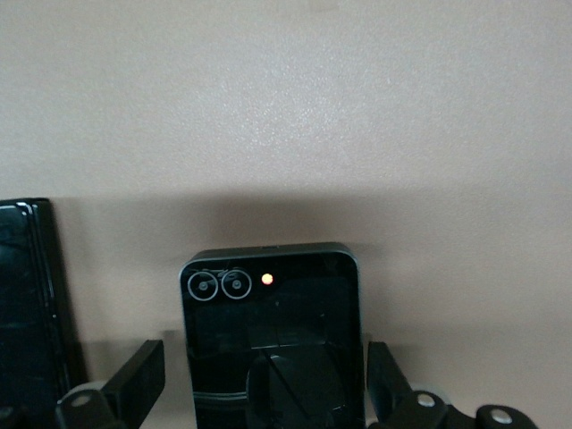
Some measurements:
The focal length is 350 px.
Considering the long slim black slab seen at x=28, y=296 and the flip phone seen at x=269, y=303, the one nearest the gripper tips turns out to be the flip phone.
